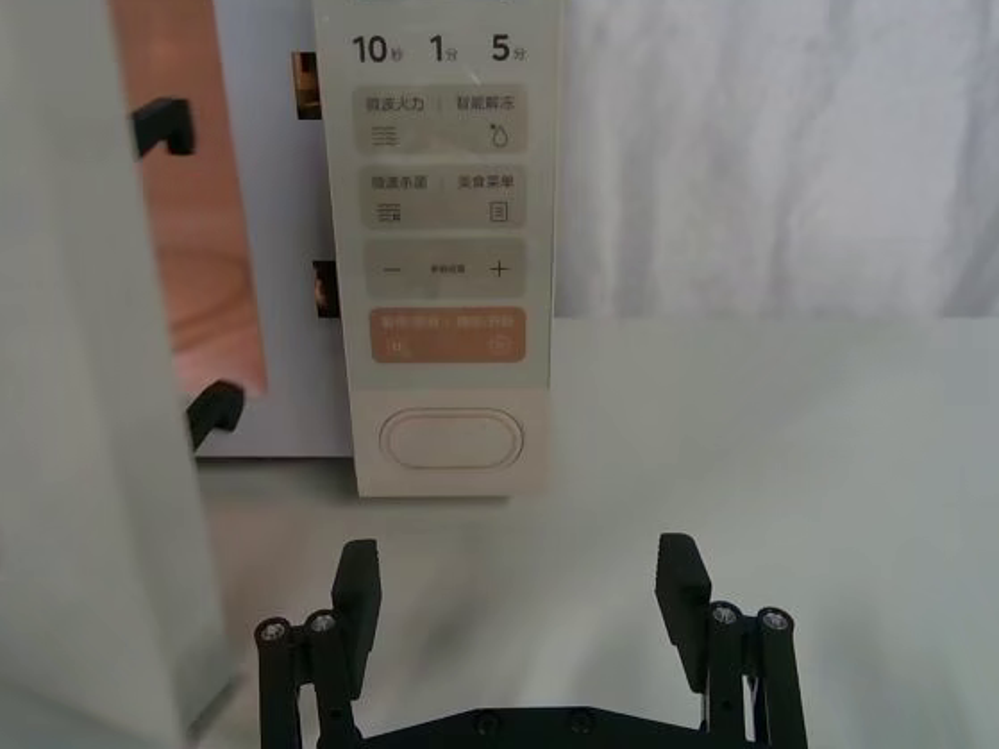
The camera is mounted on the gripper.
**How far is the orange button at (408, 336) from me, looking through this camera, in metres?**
approximately 0.267 metres

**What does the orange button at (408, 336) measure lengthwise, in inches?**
approximately 2.3 inches

